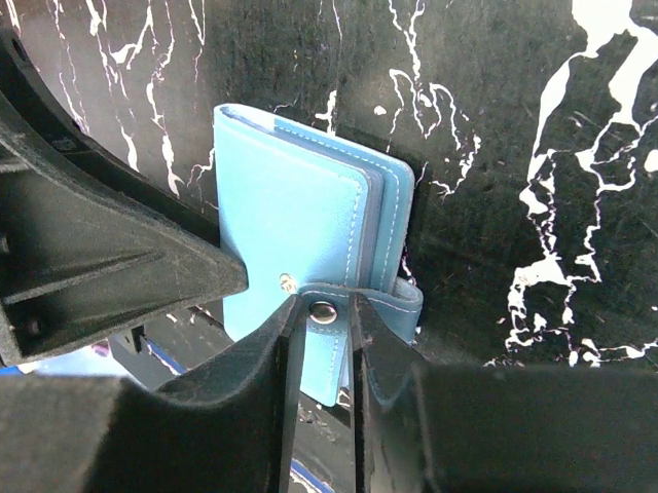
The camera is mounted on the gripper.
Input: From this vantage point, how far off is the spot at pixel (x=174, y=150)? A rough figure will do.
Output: Around 21cm.
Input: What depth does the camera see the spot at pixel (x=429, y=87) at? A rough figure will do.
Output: 12cm.
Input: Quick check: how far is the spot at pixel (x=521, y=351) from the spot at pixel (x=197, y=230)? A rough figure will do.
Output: ~13cm
